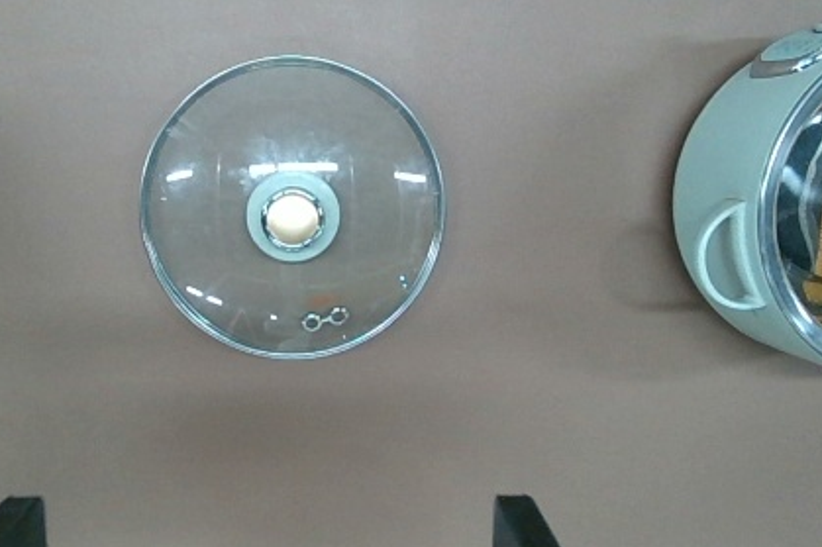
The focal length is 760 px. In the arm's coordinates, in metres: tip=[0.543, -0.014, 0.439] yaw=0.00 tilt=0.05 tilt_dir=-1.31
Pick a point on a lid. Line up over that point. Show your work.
Lid: at (295, 193)
Where the gripper would land: (299, 239)
Offset right in the image ~ -0.002 m
Offset up in the image ~ 0.033 m
Image right, in the arm's axes = (cos(yaw), sin(yaw)) = (cos(0.00), sin(0.00)) = (1.000, 0.000)
Image up, in the arm's axes = (-sin(yaw), cos(yaw)) = (0.000, 1.000)
Move = offset right * image right + offset up * image up = -0.002 * (1.000, 0.000) + 0.033 * (0.000, 1.000) = (-0.002, 0.033) m
Target = tip + move = (0.543, -0.014) + (-0.002, 0.033) = (0.541, 0.019) m
Length of the move = sqrt((-0.002)**2 + 0.033**2) = 0.033 m
Lined up before the move (within 0.02 m)? 0.033 >= 0.02, so no
